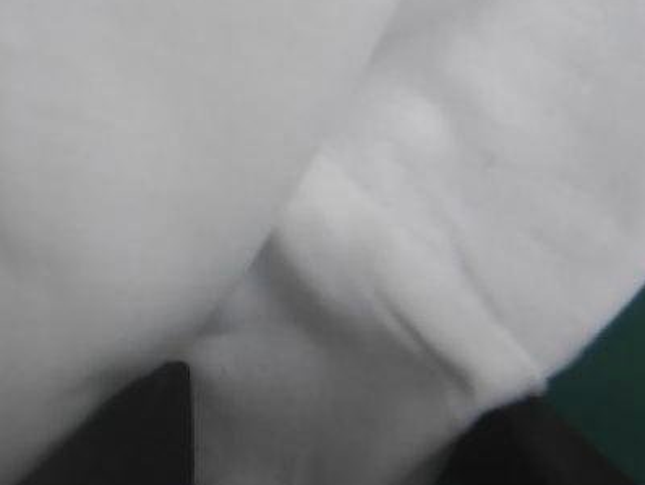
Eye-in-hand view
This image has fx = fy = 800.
Looking through the camera, the spot at (x=268, y=2) is about 93 mm away.
The z-distance from the camera to the spot at (x=519, y=57) is 96 mm.
Relative to the camera, the spot at (x=435, y=265) sits at a depth of 104 mm.
A string stretched from the spot at (x=268, y=2) to the spot at (x=302, y=346) would measure 46 mm.
The camera depth at the spot at (x=299, y=435) is 116 mm.
